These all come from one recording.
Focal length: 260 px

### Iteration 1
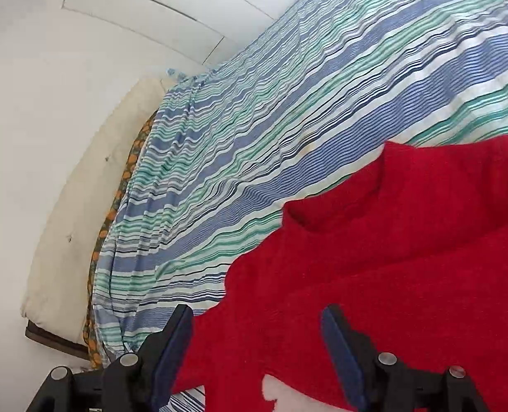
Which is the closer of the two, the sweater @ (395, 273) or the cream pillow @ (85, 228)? sweater
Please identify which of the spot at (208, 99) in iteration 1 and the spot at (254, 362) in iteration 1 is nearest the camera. spot at (254, 362) in iteration 1

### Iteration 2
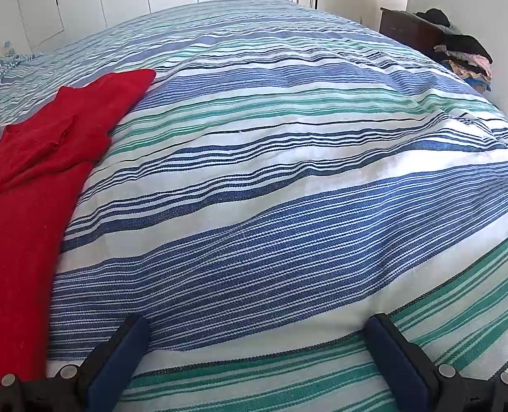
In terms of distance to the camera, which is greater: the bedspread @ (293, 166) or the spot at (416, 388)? bedspread @ (293, 166)

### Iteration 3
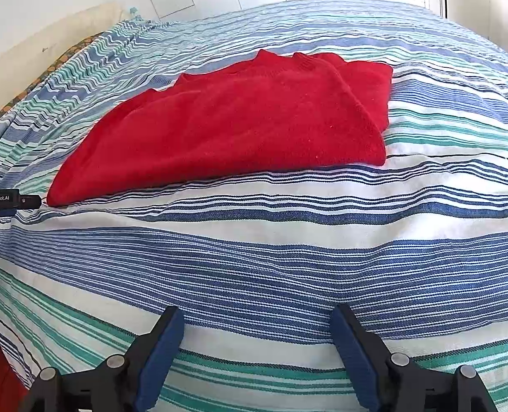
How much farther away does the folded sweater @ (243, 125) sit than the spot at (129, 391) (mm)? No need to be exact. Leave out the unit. 145
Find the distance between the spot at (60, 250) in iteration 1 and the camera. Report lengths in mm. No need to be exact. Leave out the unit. 875
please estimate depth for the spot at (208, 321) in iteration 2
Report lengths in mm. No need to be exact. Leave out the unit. 88
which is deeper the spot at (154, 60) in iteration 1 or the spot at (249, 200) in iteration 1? spot at (154, 60) in iteration 1
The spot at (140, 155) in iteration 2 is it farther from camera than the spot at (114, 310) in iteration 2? Yes.
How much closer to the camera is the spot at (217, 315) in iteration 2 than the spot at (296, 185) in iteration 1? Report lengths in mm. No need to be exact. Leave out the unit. 213
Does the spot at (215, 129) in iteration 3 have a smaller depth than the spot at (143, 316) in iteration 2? No.
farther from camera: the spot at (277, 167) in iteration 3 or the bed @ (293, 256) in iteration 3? spot at (277, 167) in iteration 3
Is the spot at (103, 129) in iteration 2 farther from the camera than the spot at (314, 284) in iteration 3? Yes.
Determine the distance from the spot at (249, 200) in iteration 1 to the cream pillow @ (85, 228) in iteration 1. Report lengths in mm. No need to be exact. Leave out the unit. 923
